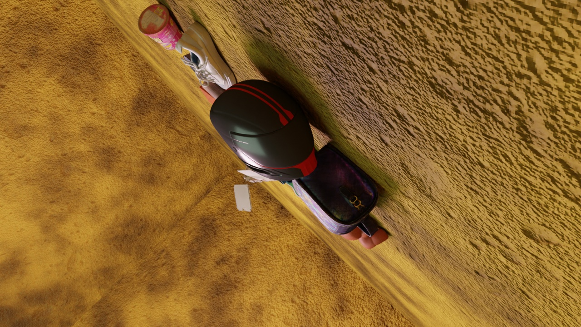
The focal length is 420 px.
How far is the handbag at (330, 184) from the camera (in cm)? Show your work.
Edges: (313, 170), (378, 229)
Physical span across the view: about 20.4 cm
Span in the image = sqrt((378 - 313)^2 + (229 - 170)^2) = 88 px
Depth = focal length * physical span / span in the image = 420 * 20.4 / 88 = 97.4 cm
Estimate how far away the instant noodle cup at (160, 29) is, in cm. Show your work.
Edges: (142, 11), (181, 37)
Physical span across the view: about 13.4 cm
Span in the image = sqrt((181 - 142)^2 + (37 - 11)^2) = 47 px
Depth = focal length * physical span / span in the image = 420 * 13.4 / 47 = 119.7 cm
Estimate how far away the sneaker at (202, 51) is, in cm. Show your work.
Edges: (188, 27), (226, 89)
Physical span across the view: about 19.2 cm
Span in the image = sqrt((226 - 188)^2 + (89 - 27)^2) = 73 px
Depth = focal length * physical span / span in the image = 420 * 19.2 / 73 = 110.5 cm
